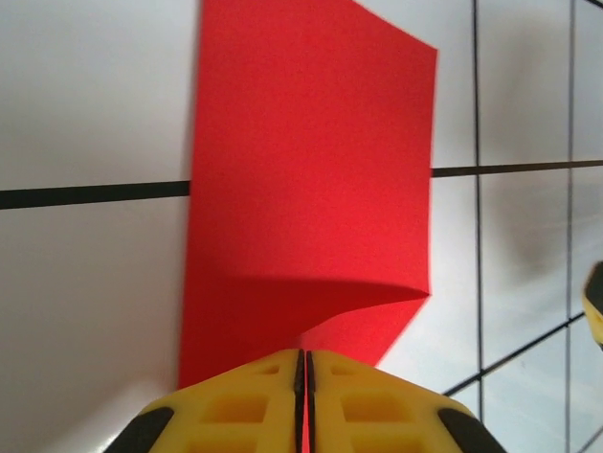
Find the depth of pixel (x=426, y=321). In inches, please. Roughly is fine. roughly 6 in
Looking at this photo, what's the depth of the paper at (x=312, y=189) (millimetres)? roughly 123 mm
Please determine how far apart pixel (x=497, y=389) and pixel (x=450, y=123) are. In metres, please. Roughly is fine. roughly 0.14 m
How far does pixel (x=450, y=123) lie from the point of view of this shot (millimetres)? roughly 162 mm
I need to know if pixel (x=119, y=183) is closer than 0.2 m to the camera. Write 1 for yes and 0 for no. 1
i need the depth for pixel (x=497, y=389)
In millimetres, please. roughly 195 mm
